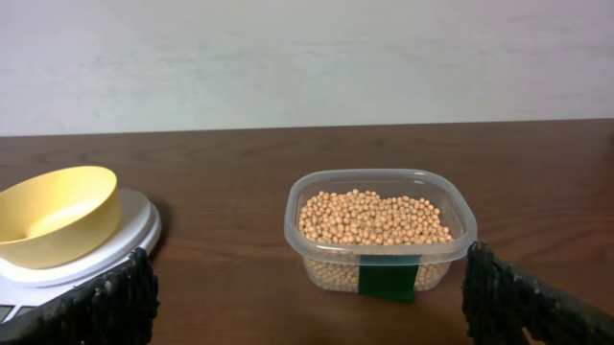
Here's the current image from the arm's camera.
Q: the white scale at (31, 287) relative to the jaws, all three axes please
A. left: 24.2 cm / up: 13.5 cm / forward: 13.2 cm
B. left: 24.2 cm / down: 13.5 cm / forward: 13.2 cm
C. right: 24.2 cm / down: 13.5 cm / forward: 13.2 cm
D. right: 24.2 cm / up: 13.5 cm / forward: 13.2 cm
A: B
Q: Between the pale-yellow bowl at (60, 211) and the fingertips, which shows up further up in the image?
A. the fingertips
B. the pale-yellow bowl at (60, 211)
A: B
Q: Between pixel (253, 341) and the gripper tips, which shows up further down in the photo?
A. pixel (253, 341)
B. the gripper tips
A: A
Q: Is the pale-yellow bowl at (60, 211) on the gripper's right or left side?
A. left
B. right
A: A
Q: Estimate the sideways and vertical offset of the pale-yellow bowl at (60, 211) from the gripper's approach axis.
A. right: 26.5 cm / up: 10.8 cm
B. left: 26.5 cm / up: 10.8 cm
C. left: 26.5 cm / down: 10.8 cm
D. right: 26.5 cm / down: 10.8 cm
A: C
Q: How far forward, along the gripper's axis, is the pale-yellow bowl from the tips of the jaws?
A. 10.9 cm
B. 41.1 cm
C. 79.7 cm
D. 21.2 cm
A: D
